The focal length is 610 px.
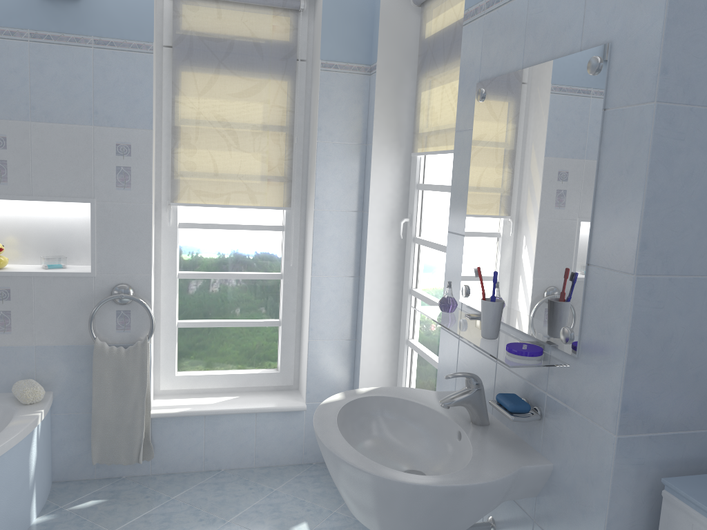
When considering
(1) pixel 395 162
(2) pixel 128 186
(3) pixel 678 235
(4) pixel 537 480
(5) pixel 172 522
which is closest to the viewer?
(3) pixel 678 235

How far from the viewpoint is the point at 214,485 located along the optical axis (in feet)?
9.66

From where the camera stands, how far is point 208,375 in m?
3.20

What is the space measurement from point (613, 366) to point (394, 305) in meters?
1.87

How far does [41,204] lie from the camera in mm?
2884

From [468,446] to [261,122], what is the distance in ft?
6.69

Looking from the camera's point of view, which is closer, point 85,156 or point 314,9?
point 85,156

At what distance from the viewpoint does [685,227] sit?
122 centimetres

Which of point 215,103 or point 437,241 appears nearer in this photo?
point 437,241

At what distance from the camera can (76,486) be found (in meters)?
2.87

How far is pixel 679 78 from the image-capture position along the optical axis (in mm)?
1164

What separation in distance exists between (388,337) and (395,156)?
2.99 ft

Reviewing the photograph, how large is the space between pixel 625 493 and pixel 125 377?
225cm

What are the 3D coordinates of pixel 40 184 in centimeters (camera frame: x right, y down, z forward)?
(-138, -35, 270)

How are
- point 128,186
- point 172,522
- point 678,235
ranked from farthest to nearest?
point 128,186 → point 172,522 → point 678,235

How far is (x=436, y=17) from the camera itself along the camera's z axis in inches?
105

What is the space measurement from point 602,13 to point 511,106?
1.27 ft

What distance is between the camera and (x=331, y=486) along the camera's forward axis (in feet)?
9.83

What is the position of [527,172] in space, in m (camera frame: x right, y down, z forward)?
(0.45, -0.24, 1.58)

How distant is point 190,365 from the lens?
3188 millimetres

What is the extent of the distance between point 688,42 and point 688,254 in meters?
0.41

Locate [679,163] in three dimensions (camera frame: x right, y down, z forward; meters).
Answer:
(0.64, -0.20, 1.19)

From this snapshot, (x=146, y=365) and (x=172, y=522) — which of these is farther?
(x=146, y=365)
